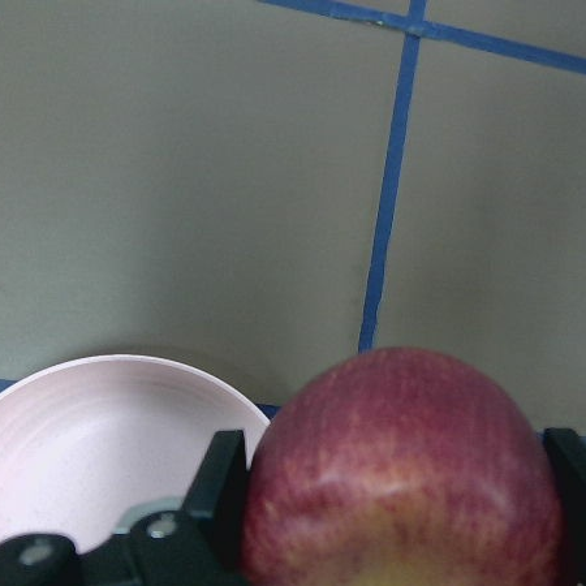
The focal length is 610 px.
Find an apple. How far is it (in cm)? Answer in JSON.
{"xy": [404, 507], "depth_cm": 11.4}
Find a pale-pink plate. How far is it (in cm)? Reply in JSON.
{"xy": [94, 436], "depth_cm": 34.2}
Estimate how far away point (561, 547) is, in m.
0.124
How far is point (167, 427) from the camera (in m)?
0.348
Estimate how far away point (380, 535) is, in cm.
11.4
